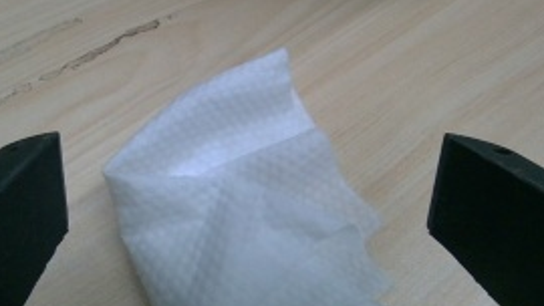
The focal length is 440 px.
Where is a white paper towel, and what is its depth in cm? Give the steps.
Pixel: (248, 224)
Edges: (145, 289), (355, 197)
Size in the image = sqrt((355 - 145)^2 + (289 - 197)^2) = 229 px
Actual size: about 8.3 cm
Depth = focal length * actual size / size in the image = 440 * 8.3 / 229 = 15.9 cm
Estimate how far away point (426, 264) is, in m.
0.15
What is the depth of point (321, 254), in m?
0.15
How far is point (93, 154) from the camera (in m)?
0.17
